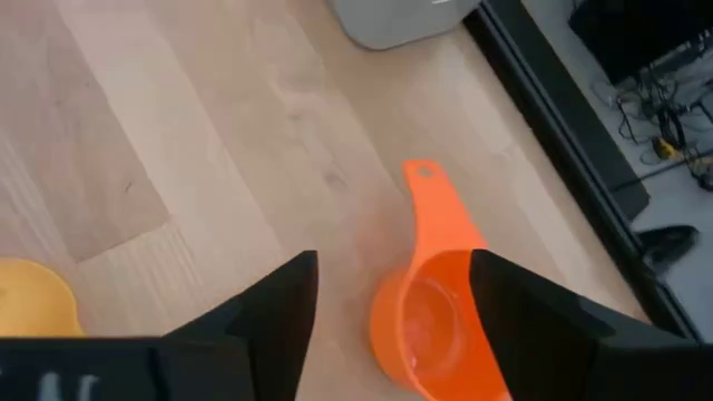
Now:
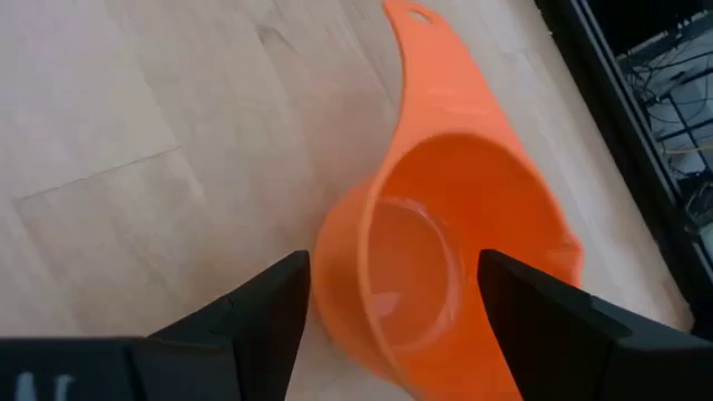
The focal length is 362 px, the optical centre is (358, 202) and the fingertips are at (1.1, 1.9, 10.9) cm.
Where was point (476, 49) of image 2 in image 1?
[470, 156]
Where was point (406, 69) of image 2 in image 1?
[416, 213]
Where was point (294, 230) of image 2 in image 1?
[355, 301]
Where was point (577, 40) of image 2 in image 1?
[548, 132]
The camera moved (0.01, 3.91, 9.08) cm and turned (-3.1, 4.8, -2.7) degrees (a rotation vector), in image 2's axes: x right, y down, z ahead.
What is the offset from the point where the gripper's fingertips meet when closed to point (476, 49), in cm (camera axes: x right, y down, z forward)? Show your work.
Match in image 1: (470, 156)
Lens distortion: small
With the camera's turn undone = (470, 156) rotated by (3.1, -4.8, 2.7) degrees = (441, 142)
Disparity in y = 142 − 49 = 93 px
Pixels from centre = 142 − 202 = -60 px
Depth = (focal length × move down − pixels from centre × move ahead) / disparity = (362 × 3.91 − (-60) × 9.08) / 93 = (1415.42 − (-544.8)) / 93 = 1960.22 / 93 = 21.1 cm
Right of the camera = (x − centre x) × depth / focal length = (476 − 358) × 21.1 / 362 = 6.9 cm
Down from the camera = (y − centre y) × depth / focal length = (49 − 202) × 21.1 / 362 = -8.9 cm
From the fingertips = (right, down, depth) − fingertips = (6.9, -8.9, 21.1) − (1.1, 1.9, 10.9) = (5.8, -10.8, 10.2) cm
Between the fingers? no
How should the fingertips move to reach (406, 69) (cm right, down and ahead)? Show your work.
Match in image 1: (416, 213)
Lens distortion: small
With the camera's turn undone = (416, 213) rotated by (3.1, -4.8, 2.7) degrees = (385, 195)
Disparity in y = 195 − 69 = 126 px
Pixels from centre = 195 − 202 = -7 px
Depth = (focal length × move down − pixels from centre × move ahead) / disparity = (362 × 3.91 − (-7) × 9.08) / 126 = (1415.42 − (-63.56)) / 126 = 1478.98 / 126 = 11.7 cm
Right of the camera = (x − centre x) × depth / focal length = (406 − 358) × 11.7 / 362 = 1.6 cm
Down from the camera = (y − centre y) × depth / focal length = (69 − 202) × 11.7 / 362 = -4.3 cm
From the fingertips = (right, down, depth) − fingertips = (1.6, -4.3, 11.7) − (1.1, 1.9, 10.9) = (0.5, -6.2, 0.8) cm
Between the fingers? no
